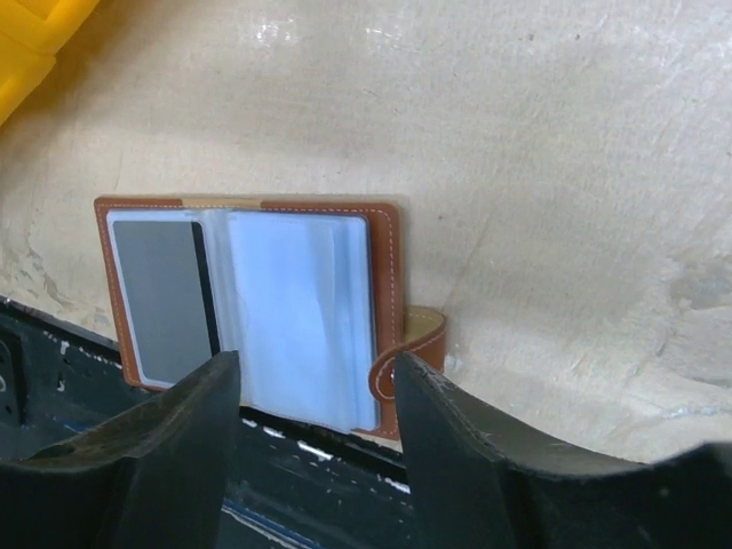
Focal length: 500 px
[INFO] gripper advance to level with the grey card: 7.8 cm.
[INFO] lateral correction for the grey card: Left.
